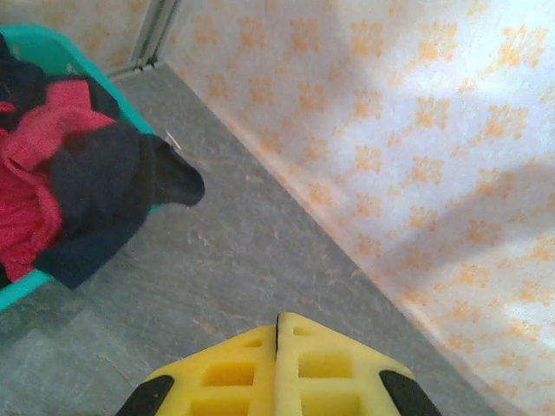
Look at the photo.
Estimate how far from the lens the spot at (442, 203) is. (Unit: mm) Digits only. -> 560
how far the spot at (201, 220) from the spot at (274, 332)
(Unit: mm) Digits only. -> 460
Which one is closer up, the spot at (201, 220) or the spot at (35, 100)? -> spot at (35, 100)
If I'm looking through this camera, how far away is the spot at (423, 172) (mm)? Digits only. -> 547
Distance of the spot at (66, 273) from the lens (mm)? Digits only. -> 289
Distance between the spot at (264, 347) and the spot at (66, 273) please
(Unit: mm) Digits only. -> 277
